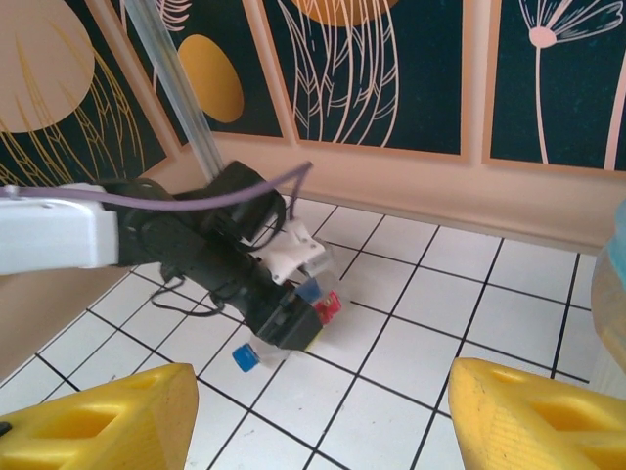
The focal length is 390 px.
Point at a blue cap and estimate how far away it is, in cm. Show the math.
Location: (244, 357)
Edge pixels: (237, 347), (253, 367)
Apparent size = √((253 - 237)² + (367 - 347)²) = 26 px
True size ≈ 3.0 cm
Depth = focal length · true size / apparent size = 390 · 3.0 / 26 = 45.0 cm
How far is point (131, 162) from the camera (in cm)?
79.0
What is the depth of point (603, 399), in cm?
6.8
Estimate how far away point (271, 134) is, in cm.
78.8
